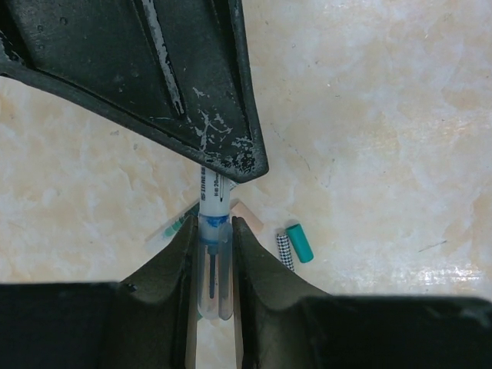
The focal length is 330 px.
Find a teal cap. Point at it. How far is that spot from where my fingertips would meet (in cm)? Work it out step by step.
Where the fingertips would meet: at (216, 227), depth ~ 14.9 cm
Teal cap: at (294, 231), depth ~ 26.8 cm
Ahead = object depth - fingertip depth = 26.8 - 14.9 = 11.9 cm
Right of the fingertips ~ 6.2 cm
Down from the fingertips ~ 1.8 cm
Straight-line distance = sqrt(ahead**2 + right**2 + down**2) = sqrt(11.9**2 + 6.2**2 + 1.8**2) = 13.5 cm
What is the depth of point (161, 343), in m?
0.055
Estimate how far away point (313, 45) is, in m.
0.253
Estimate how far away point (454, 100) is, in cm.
22.8
